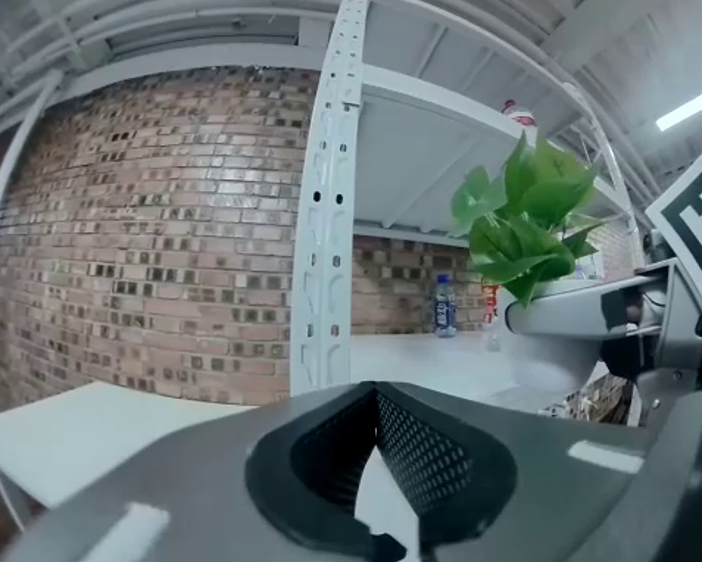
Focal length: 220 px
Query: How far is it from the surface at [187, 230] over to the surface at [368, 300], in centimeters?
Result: 75.2
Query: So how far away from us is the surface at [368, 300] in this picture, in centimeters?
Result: 84.3
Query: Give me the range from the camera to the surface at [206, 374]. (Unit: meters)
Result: 0.707
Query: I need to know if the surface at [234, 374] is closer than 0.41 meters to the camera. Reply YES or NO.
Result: NO.
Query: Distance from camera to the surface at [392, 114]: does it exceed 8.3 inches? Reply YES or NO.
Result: YES.
